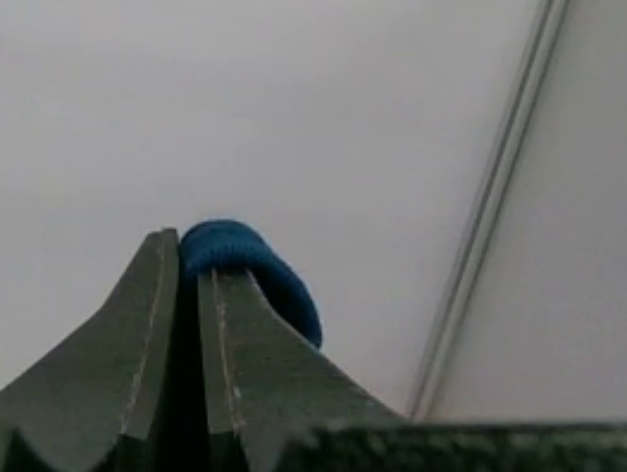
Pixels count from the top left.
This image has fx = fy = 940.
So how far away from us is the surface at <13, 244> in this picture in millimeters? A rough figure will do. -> 893 mm
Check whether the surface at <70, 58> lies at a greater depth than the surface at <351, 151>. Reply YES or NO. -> NO
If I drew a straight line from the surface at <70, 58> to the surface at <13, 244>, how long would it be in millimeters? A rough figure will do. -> 192 mm
